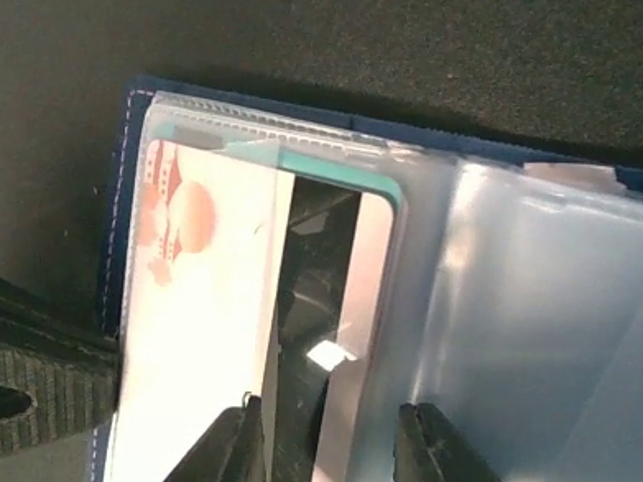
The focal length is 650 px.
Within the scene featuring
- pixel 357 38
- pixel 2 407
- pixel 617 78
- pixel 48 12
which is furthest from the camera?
pixel 48 12

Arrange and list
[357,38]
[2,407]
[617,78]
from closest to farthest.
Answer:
[617,78]
[357,38]
[2,407]

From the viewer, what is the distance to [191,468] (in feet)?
0.238

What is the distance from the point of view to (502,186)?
0.088 metres

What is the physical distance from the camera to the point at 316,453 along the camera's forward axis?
0.330 feet

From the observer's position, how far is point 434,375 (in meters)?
0.094

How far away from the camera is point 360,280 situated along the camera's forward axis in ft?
0.309

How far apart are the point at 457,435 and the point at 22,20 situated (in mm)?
149

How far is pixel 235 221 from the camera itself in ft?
0.352

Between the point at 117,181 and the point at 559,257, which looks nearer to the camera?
the point at 559,257

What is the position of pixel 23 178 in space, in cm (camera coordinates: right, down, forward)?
(-7.8, -1.6, 16.7)

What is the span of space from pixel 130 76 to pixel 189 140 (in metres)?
0.037

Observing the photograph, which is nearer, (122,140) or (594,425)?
(594,425)

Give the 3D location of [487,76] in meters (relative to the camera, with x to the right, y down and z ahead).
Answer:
(0.024, -0.024, 0.093)

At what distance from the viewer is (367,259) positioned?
94 mm

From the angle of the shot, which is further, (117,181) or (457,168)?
(117,181)

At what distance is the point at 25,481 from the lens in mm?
177

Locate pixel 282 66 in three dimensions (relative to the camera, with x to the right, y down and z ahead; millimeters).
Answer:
(-7, -31, 115)

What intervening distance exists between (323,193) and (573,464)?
50 millimetres

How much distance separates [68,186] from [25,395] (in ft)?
0.171

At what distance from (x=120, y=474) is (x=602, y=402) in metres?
0.095

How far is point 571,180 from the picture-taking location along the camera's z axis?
0.085 metres
